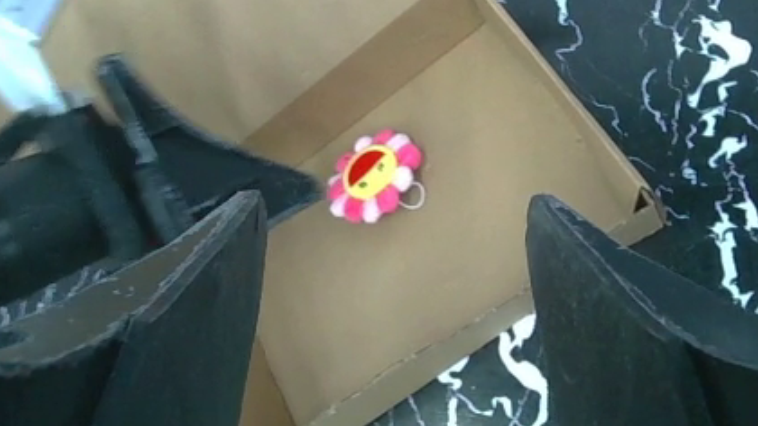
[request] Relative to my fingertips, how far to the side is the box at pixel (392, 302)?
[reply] left by 4 mm
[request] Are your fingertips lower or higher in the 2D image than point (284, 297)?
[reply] higher
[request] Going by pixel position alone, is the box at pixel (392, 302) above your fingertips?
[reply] no
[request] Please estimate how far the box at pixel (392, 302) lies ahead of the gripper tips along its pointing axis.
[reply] around 113 mm
